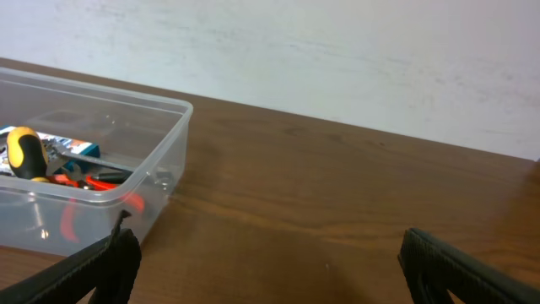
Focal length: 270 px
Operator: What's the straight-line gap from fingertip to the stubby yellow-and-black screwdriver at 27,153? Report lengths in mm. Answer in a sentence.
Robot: The separation between the fingertips and the stubby yellow-and-black screwdriver at 27,153 measures 296mm.
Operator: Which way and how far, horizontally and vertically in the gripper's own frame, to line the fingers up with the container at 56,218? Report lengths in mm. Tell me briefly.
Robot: The gripper should go 161mm left and 61mm down.
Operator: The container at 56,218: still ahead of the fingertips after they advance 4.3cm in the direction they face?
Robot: yes
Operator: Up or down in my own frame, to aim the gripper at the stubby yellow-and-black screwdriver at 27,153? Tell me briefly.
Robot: Move down.
